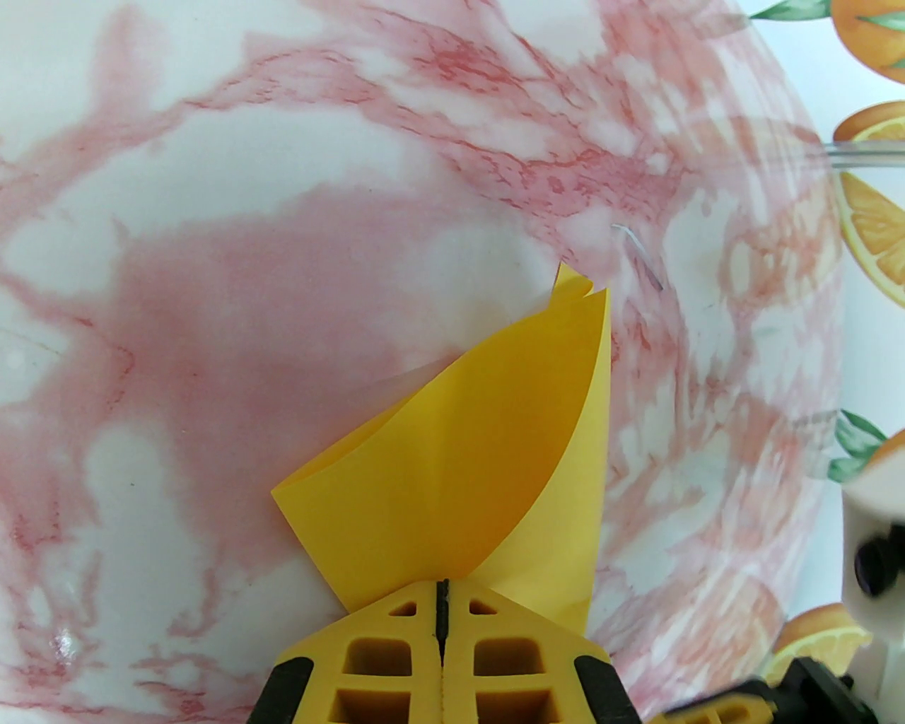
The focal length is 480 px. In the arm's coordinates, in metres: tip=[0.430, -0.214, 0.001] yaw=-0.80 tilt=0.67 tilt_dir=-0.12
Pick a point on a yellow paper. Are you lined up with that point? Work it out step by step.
Yellow paper: pixel (476, 479)
Where the gripper would land, going straight down: (413, 584)
Error right in the picture ~ 0.009 m
Error up in the picture ~ 0.025 m
Picture right, in the arm's axes = (cos(yaw), sin(yaw)) = (cos(-0.80), sin(-0.80)) = (0.697, -0.717)
Picture up, in the arm's axes = (-sin(yaw), cos(yaw)) = (0.717, 0.697)
Move = error right * picture right + error up * picture up = 0.009 * (0.697, -0.717) + 0.025 * (0.717, 0.697) = (0.024, 0.011) m
Target = tip + move = (0.430, -0.214) + (0.024, 0.011) = (0.454, -0.203) m
Distance to move = sqrt(0.024**2 + 0.011**2) = 0.026 m
Lined up (within 0.02 m)? 0.026 >= 0.02, so no
